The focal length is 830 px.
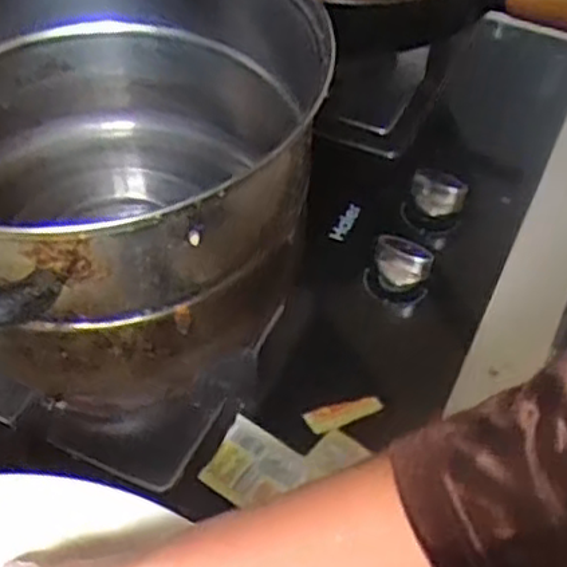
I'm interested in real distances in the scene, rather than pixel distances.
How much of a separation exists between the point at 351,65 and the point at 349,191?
120 millimetres

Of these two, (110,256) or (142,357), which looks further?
(142,357)

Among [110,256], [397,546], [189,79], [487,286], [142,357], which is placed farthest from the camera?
[487,286]

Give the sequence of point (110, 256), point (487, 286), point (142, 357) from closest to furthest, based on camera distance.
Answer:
point (110, 256)
point (142, 357)
point (487, 286)

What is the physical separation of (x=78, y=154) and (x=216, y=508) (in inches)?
11.89

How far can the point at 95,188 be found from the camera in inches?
25.71

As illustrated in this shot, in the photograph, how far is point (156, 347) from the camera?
1.590 ft

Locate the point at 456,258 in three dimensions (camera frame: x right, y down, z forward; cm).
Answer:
(18.4, -2.6, 89.0)

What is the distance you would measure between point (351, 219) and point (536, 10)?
229 mm

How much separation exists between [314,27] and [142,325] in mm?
212

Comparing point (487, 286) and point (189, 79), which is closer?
point (189, 79)

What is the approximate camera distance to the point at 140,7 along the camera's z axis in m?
0.62

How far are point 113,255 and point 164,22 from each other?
265 millimetres

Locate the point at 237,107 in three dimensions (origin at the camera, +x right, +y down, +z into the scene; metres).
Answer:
(-0.035, -0.132, 0.643)

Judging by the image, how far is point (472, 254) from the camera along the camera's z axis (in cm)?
89.9

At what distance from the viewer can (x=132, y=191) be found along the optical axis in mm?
658

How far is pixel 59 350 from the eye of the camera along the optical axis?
479mm

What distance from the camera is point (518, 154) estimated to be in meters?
1.08

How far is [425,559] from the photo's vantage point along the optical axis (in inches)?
13.33

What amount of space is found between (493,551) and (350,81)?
1.974 feet

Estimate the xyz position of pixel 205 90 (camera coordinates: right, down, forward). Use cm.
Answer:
(-6.0, -14.8, 65.3)

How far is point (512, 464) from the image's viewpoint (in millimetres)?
325
